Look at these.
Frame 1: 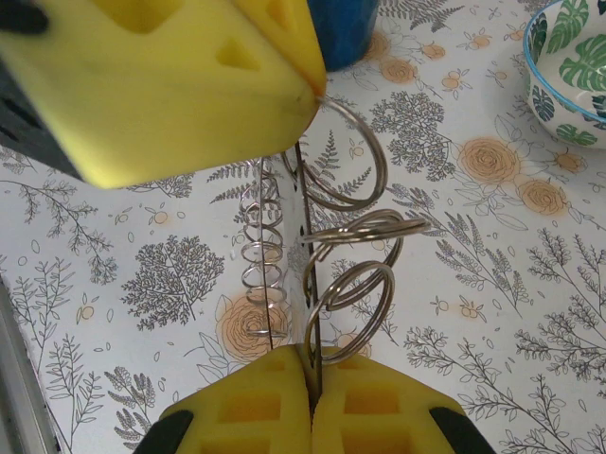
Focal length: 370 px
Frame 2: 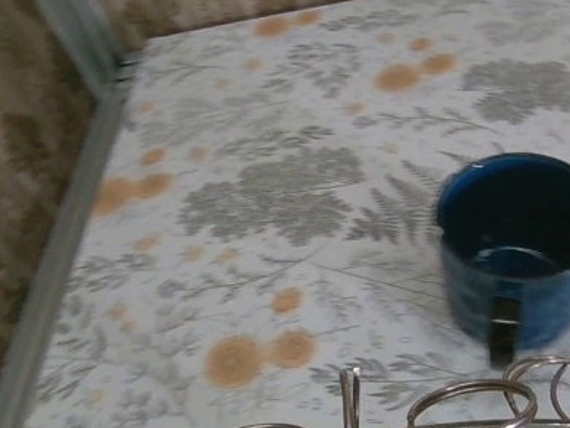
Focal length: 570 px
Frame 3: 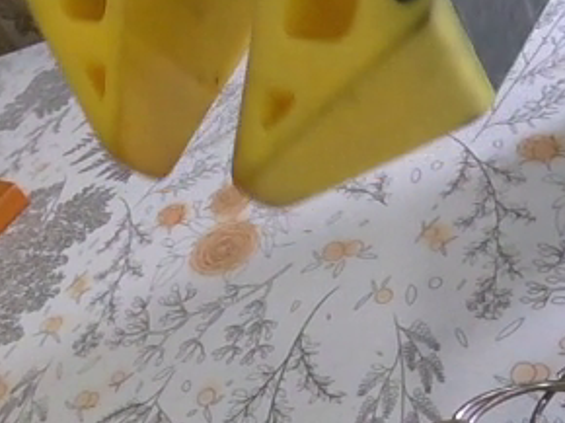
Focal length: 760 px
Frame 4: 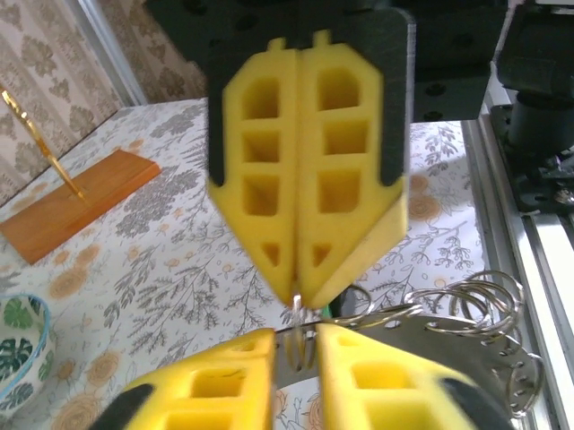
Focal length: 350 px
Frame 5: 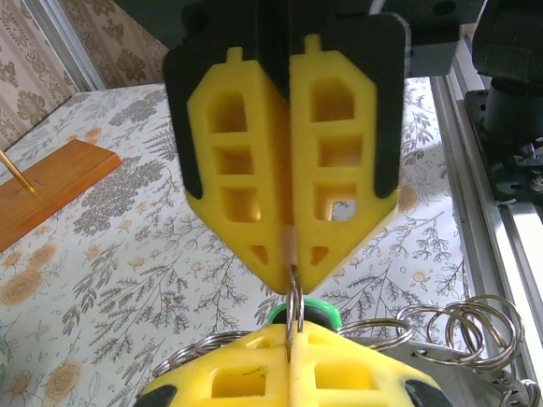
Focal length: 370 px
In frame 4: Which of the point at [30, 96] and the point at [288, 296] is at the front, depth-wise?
the point at [288, 296]
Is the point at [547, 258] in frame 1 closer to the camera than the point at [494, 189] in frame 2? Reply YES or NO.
YES
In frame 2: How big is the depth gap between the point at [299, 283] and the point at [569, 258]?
0.073 m
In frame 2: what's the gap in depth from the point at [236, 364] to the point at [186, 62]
0.269 m
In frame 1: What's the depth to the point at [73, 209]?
0.252 m
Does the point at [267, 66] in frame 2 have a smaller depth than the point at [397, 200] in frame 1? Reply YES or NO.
NO
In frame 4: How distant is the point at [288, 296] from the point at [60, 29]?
0.846 m
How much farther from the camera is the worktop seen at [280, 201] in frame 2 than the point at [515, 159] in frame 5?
0.126 m
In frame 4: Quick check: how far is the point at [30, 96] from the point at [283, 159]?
0.752 m
